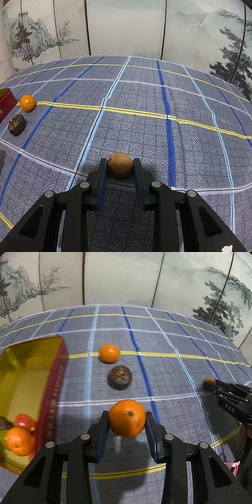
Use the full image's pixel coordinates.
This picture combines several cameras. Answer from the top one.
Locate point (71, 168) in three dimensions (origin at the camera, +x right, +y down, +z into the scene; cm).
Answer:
(-6.2, 4.8, 11.9)

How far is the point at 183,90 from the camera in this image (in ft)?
0.80

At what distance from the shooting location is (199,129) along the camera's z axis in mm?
165

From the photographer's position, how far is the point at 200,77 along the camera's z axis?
0.33m

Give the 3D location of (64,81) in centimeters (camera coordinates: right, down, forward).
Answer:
(-16.0, -12.0, 26.7)

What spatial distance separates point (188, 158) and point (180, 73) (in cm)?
29.3

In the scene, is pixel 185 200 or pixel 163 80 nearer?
pixel 185 200

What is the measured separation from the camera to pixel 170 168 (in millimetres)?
123

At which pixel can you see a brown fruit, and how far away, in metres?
[120,164], 0.105 metres

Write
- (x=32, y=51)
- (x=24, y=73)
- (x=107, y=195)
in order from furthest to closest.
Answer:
(x=32, y=51)
(x=24, y=73)
(x=107, y=195)

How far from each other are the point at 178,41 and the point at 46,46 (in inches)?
48.47

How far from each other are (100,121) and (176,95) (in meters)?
0.16

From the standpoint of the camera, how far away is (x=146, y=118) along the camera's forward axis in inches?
6.89

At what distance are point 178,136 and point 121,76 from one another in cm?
19.6

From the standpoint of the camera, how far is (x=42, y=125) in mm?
161

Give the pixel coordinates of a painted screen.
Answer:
[124, 26]

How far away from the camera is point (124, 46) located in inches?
25.73

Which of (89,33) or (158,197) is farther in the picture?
(89,33)

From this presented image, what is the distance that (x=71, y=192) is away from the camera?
65 millimetres
